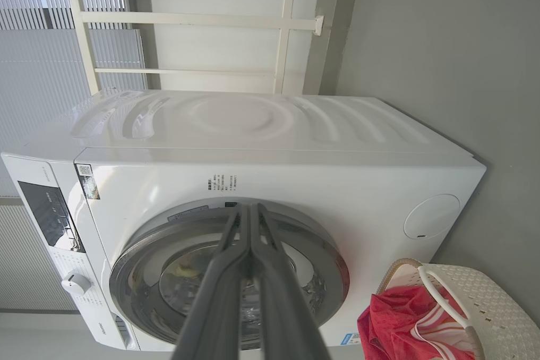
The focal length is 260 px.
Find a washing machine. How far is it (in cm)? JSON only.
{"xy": [134, 172], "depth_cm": 39.3}
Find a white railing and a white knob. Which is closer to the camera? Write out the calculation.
White railing: pixel (283, 23), depth ≈ 95.7 cm
White knob: pixel (75, 283), depth ≈ 52.1 cm
Comparison: 52.1 < 95.7
Closer: white knob
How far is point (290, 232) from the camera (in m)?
0.408
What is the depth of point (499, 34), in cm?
39.2
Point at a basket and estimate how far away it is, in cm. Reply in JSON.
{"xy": [503, 331], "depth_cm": 33.1}
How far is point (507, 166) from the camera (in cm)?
38.5
